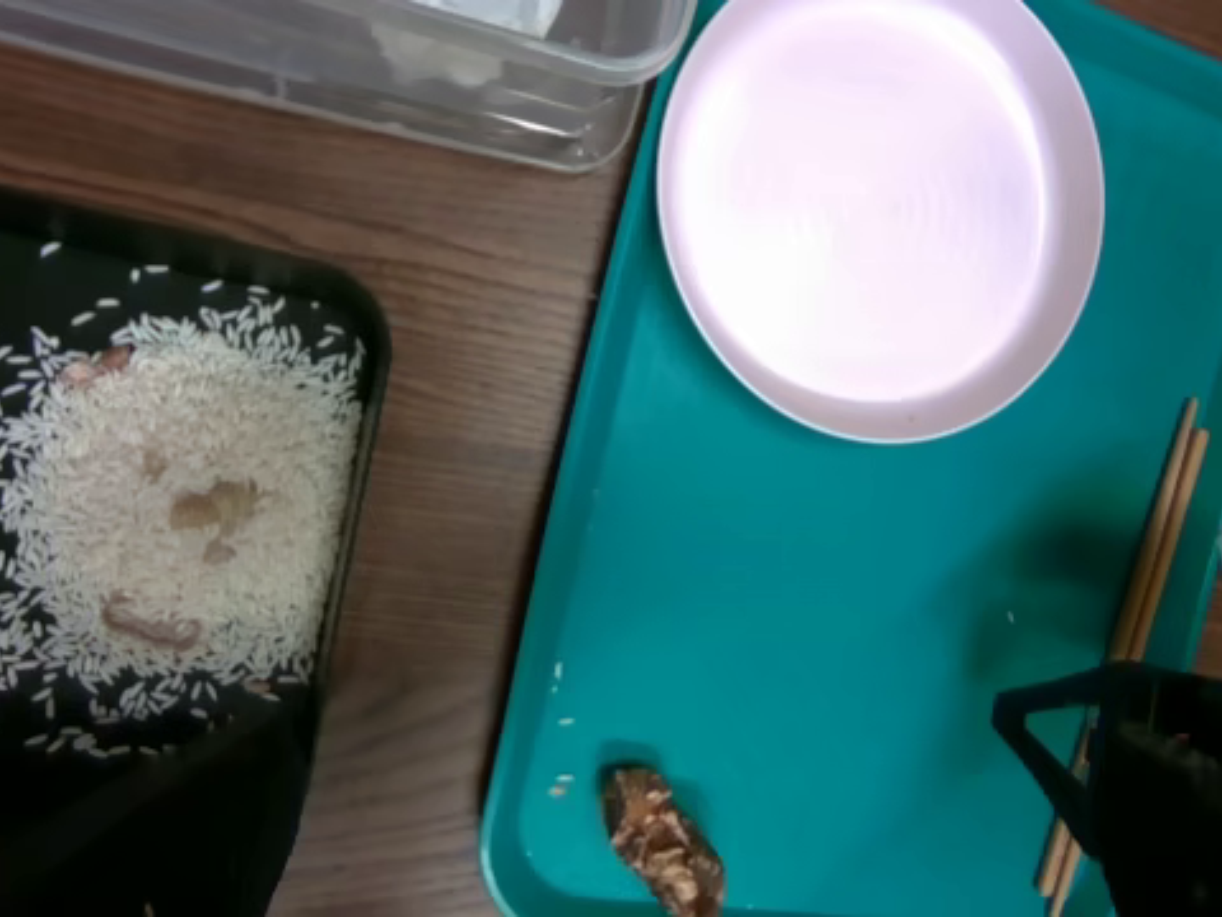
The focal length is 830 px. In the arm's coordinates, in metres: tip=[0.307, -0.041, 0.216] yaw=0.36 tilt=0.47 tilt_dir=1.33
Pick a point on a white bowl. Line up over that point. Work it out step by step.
White bowl: at (882, 177)
Spot straight below the gripper: (534, 507)
Error right in the picture ≈ 0.136 m
Error up in the picture ≈ 0.128 m
Picture right, in the arm's axes = (cos(yaw), sin(yaw)) = (cos(0.36), sin(0.36)) = (0.936, 0.352)
Picture up, in the arm's axes = (-sin(yaw), cos(yaw)) = (-0.352, 0.936)
Move = error right × picture right + error up × picture up = 0.136 × (0.936, 0.352) + 0.128 × (-0.352, 0.936) = (0.082, 0.168) m
Goal = tip + move = (0.307, -0.041) + (0.082, 0.168) = (0.389, 0.127) m
Length of the move = √(0.082² + 0.168²) = 0.187 m
Lined up already (within 0.02 m)? 0.187 ≥ 0.02, so no
